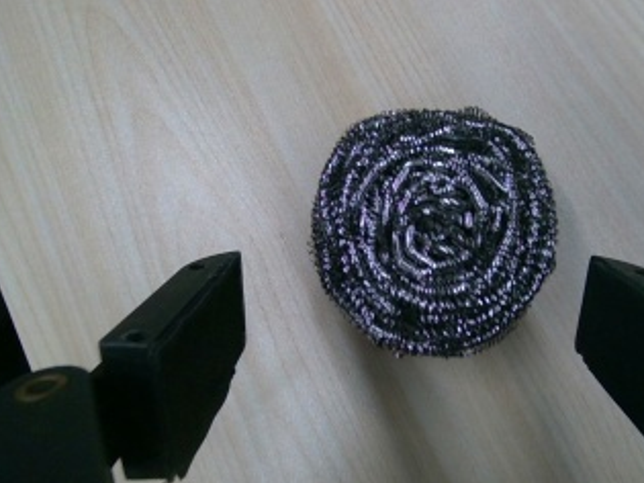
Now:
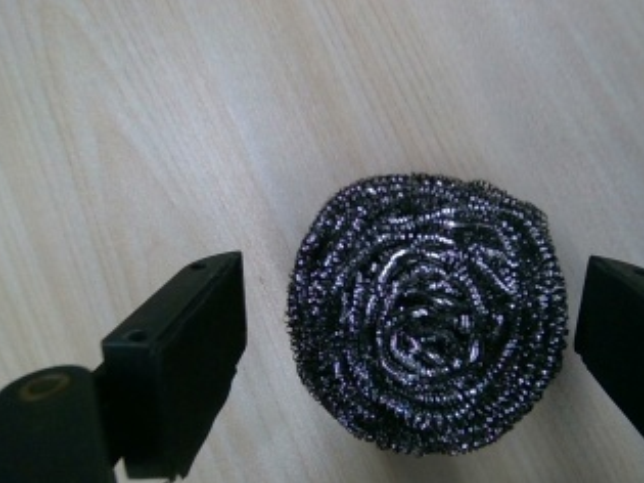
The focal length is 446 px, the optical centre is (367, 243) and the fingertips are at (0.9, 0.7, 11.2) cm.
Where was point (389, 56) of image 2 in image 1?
[390, 37]
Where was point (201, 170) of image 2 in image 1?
[226, 140]
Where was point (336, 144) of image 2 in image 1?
[346, 113]
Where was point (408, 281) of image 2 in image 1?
[419, 188]
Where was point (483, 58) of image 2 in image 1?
[471, 35]
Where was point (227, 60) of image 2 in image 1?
[249, 47]
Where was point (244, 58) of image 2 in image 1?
[264, 45]
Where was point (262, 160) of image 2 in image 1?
[281, 130]
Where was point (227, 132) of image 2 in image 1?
[250, 106]
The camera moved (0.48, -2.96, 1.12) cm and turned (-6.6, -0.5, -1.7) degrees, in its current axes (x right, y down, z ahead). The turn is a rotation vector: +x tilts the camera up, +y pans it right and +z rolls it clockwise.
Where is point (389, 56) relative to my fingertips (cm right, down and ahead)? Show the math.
In image 1: (390, 37)
Lens distortion: small
Corrected for the turn = (390, 37) rotated by (6.6, 0.5, 1.7) degrees = (403, -28)
Parallax in y = -28 − 56 = -84 px
Pixels from centre = -28 − 243 = -271 px
Depth = (focal length × move down − pixels from centre × move ahead) ÷ parallax = (446 × (-2.96) − (-271) × 1.12) ÷ (-84) = (-1320.16 − (-303.52)) ÷ (-84) = -1016.64 ÷ (-84) = 12.1 cm
Right of the camera = (x − centre x) × depth ÷ focal length = (389 − 367) × 12.1 ÷ 446 = 0.6 cm
Down from the camera = (y − centre y) × depth ÷ focal length = (56 − 243) × 12.1 ÷ 446 = -5.1 cm
From the fingertips = (right, down, depth) − fingertips = (0.6, -5.1, 12.1) − (0.9, 0.7, 11.2) = (-0.3, -5.8, 0.9) cm
Between the fingers? no
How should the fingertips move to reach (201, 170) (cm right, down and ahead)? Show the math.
In image 1: (226, 140)
Lens distortion: small
Corrected for the turn = (226, 140) rotated by (6.6, 0.5, 1.7) degrees = (229, 80)
Parallax in y = 80 − 170 = -90 px
Pixels from centre = 80 − 243 = -163 px
Depth = (focal length × move down − pixels from centre × move ahead) ÷ parallax = (446 × (-2.96) − (-163) × 1.12) ÷ (-90) = (-1320.16 − (-182.56)) ÷ (-90) = -1137.6 ÷ (-90) = 12.6 cm
Right of the camera = (x − centre x) × depth ÷ focal length = (201 − 367) × 12.6 ÷ 446 = -4.7 cm
Down from the camera = (y − centre y) × depth ÷ focal length = (170 − 243) × 12.6 ÷ 446 = -2.1 cm
From the fingertips = (right, down, depth) − fingertips = (-4.7, -2.1, 12.6) − (0.9, 0.7, 11.2) = (-5.6, -2.8, 1.4) cm
Between the fingers? no
